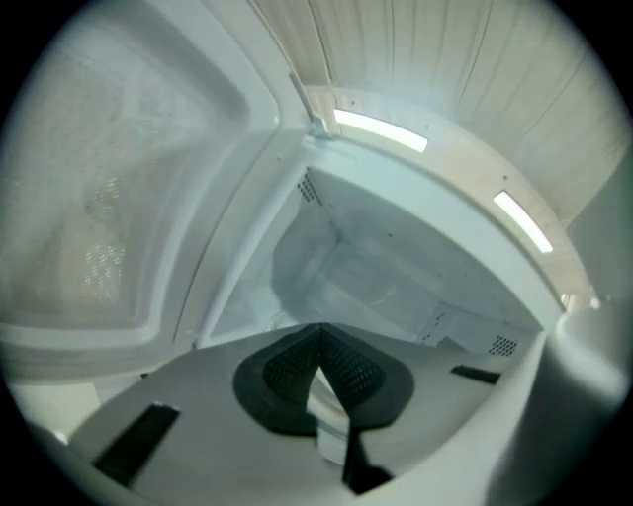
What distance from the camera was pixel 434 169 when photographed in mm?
1649

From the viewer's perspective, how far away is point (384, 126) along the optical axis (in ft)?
4.041

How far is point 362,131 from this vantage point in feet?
6.087

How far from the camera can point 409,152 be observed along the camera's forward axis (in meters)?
1.689
